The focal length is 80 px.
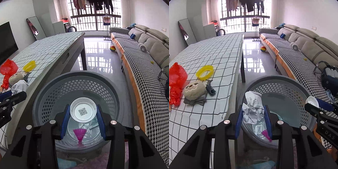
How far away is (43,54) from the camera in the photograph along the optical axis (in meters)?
0.416

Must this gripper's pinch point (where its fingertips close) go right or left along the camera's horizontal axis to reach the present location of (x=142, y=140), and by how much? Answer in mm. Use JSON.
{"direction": "right", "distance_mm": 56}

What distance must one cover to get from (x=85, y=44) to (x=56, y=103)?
105.58 inches

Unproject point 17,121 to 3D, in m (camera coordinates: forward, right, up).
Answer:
(0.147, -0.188, -0.102)

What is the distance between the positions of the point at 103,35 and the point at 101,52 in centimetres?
182.2

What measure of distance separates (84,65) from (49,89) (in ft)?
2.889

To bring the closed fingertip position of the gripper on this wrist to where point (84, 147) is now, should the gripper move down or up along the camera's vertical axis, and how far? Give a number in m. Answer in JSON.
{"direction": "down", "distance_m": 0.083}

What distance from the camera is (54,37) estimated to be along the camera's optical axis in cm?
76.4

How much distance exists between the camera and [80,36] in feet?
2.134

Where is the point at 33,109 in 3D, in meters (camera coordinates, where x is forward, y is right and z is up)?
(0.194, -0.150, -0.073)

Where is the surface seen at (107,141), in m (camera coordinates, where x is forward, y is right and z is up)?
(0.127, 0.048, -0.115)

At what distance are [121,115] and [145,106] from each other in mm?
455

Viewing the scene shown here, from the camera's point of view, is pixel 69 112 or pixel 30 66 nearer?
pixel 69 112

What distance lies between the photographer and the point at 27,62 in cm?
39.1

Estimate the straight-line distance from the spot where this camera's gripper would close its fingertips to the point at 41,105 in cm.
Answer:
17.8

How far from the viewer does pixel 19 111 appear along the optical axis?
0.168 m

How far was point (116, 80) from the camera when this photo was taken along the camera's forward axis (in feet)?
4.022

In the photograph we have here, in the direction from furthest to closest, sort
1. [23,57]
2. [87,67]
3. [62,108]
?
[87,67]
[23,57]
[62,108]

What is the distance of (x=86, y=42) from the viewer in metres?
2.672

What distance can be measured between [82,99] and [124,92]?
108.9cm

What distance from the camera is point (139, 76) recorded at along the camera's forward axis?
1.978ft

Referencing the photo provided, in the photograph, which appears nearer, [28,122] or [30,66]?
[28,122]

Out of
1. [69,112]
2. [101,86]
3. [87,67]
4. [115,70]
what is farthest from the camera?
[87,67]

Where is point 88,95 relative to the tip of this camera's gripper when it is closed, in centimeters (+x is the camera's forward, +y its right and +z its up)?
(22.3, 1.8, -0.5)

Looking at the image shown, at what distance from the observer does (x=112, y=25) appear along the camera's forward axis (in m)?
2.775

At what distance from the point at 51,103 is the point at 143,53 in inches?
53.79
